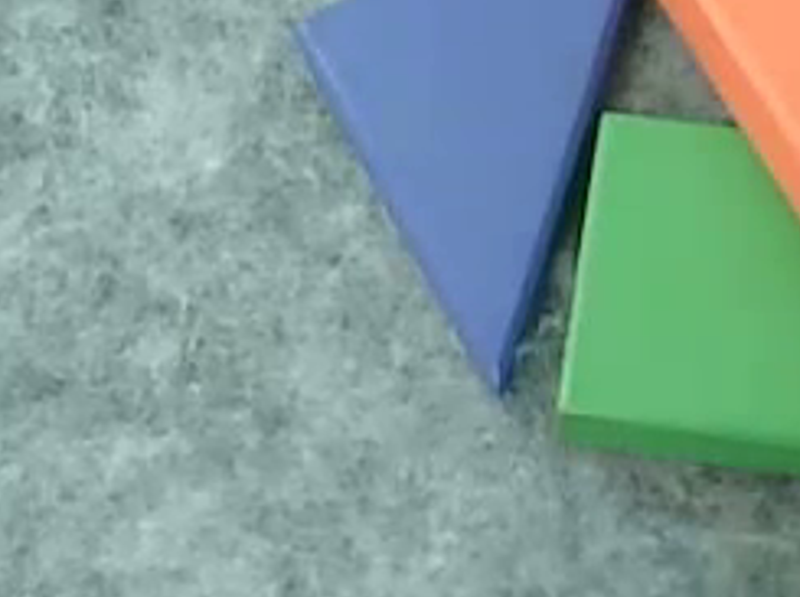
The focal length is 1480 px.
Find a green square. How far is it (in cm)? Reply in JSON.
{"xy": [723, 347], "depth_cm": 14.0}
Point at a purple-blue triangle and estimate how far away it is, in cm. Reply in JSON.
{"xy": [462, 70], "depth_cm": 15.0}
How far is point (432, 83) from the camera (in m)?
0.150
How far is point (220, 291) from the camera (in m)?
0.153
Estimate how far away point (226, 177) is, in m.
0.156
